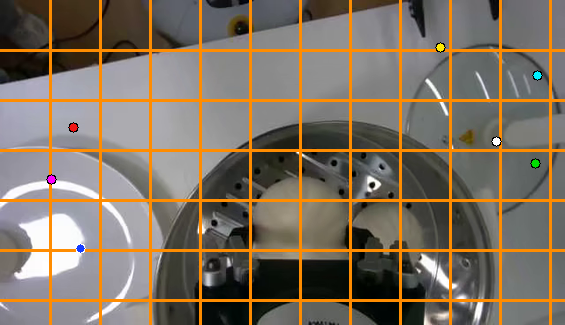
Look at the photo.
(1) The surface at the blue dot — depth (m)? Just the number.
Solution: 0.424
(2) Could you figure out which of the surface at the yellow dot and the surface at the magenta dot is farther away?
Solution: surface at the yellow dot
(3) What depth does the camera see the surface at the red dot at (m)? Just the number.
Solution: 0.413
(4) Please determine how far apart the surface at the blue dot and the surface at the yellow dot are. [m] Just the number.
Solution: 0.643
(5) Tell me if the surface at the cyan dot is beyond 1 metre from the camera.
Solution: no
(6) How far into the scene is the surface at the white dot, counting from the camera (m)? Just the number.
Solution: 0.469
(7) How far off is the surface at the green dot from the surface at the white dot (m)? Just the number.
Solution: 0.121
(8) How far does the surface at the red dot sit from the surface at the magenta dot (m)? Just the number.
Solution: 0.078
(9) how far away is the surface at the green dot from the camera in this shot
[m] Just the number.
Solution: 0.518
